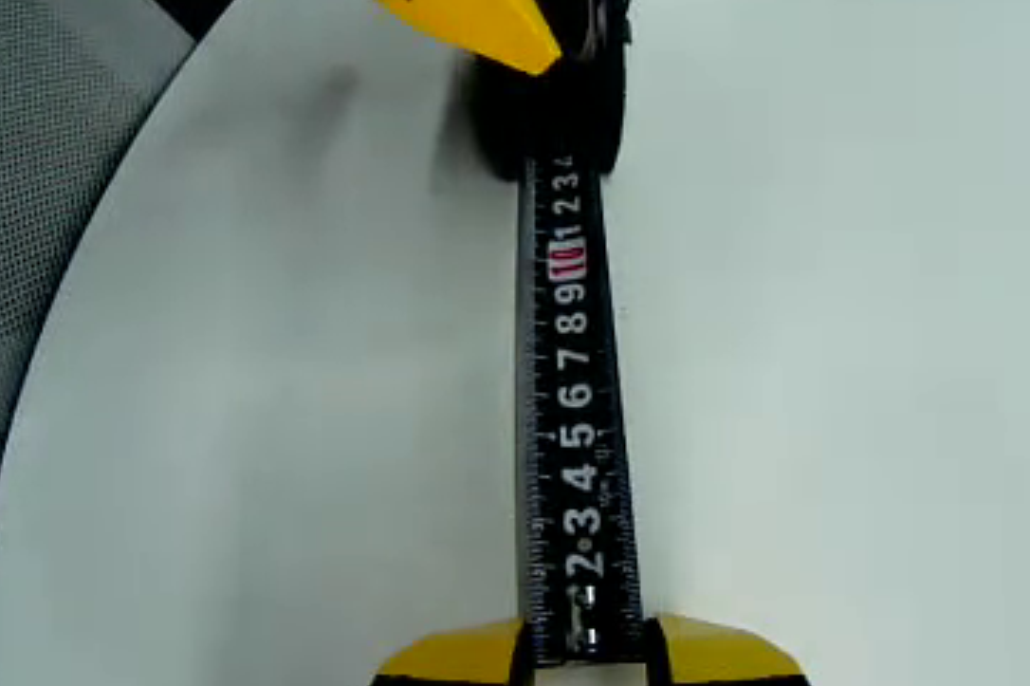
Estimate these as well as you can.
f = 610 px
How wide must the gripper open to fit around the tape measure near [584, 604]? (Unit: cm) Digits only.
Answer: 2.4
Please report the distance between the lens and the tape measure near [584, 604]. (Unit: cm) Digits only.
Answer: 11.4
